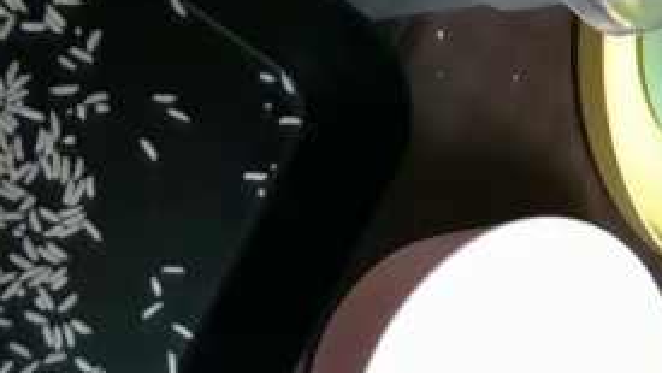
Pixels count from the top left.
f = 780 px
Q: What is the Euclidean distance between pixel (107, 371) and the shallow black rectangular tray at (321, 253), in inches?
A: 2.6 inches
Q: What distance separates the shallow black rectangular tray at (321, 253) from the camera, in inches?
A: 8.2 inches
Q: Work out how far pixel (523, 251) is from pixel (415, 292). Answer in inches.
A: 1.9 inches
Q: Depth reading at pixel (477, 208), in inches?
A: 10.5 inches
